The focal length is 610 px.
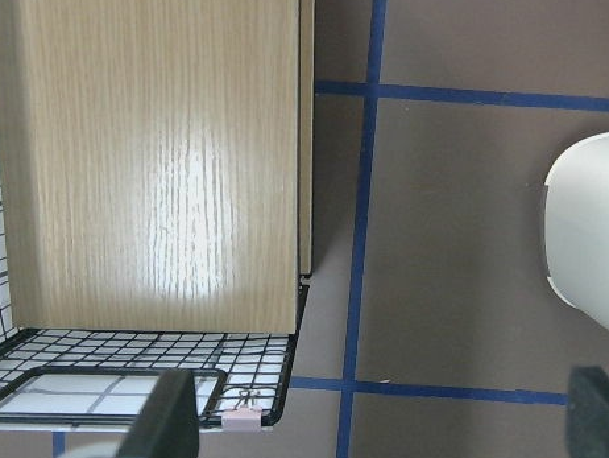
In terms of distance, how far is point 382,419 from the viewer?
1.611 feet

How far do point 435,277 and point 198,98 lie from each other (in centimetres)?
22.4

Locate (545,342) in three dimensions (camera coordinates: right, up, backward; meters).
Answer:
(0.191, -0.090, -0.478)

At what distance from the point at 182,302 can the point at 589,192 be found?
0.287 meters

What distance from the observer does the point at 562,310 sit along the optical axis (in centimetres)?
47.5

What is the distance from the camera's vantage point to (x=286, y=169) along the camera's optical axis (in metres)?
0.446

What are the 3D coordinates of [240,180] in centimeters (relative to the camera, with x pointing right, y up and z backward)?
(-4.5, 3.5, -43.8)

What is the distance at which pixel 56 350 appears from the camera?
0.415 meters

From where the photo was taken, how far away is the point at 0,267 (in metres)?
0.439

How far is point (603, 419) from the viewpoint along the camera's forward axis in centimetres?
12.1

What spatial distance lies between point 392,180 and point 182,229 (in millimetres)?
162

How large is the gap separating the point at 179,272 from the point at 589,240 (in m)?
0.275

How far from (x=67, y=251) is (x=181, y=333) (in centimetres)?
9.8

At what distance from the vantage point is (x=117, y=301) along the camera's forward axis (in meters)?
0.431

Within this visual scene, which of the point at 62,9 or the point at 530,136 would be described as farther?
the point at 530,136

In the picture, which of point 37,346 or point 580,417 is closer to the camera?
point 580,417

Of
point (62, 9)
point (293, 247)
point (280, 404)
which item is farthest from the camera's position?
point (293, 247)

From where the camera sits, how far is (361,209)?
18.62 inches

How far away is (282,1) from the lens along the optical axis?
1.435 ft

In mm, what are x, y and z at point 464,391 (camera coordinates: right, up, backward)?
(129, -131, -487)

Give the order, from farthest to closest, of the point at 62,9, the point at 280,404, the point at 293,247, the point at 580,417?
the point at 293,247 → the point at 62,9 → the point at 280,404 → the point at 580,417

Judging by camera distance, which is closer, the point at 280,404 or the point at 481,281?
the point at 280,404

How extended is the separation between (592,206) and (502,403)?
0.187 meters
